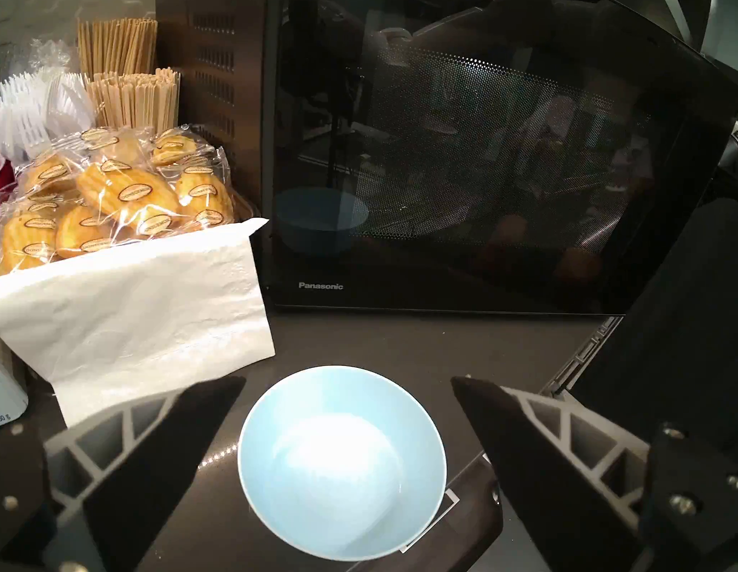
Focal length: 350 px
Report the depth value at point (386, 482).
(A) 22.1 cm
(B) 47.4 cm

(A) 22.1 cm

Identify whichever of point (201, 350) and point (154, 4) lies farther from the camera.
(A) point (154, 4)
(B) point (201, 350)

(A) point (154, 4)

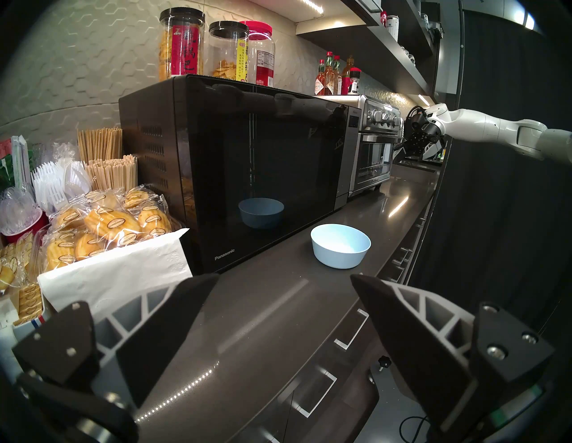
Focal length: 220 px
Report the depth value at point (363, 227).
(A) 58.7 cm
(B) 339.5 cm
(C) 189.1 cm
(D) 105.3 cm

(A) 58.7 cm

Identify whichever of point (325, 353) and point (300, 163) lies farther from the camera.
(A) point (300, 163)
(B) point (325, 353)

(A) point (300, 163)

